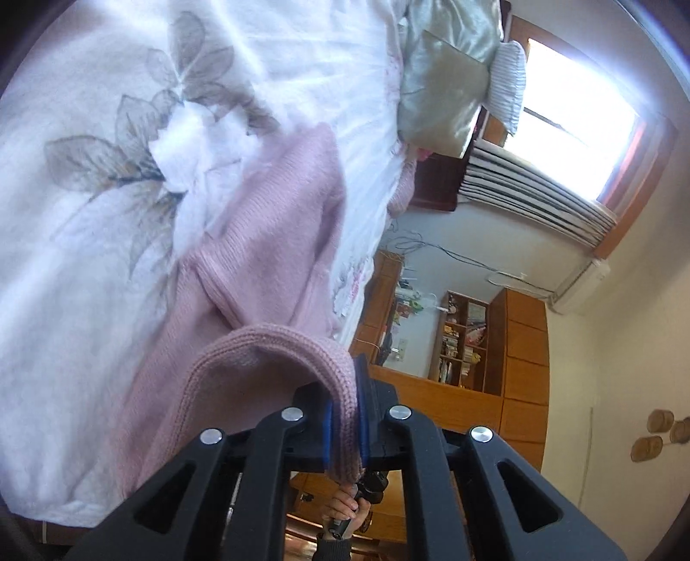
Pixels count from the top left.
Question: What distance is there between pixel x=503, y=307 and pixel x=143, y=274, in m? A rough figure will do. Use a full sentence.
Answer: From pixel x=503, y=307 to pixel x=143, y=274 it is 2.94 m.

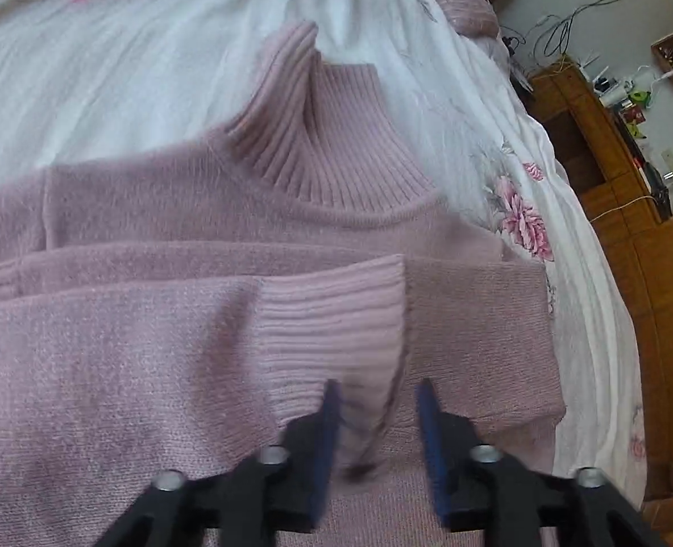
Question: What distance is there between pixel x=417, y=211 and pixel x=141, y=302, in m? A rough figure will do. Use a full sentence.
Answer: From pixel x=417, y=211 to pixel x=141, y=302 it is 0.19 m.

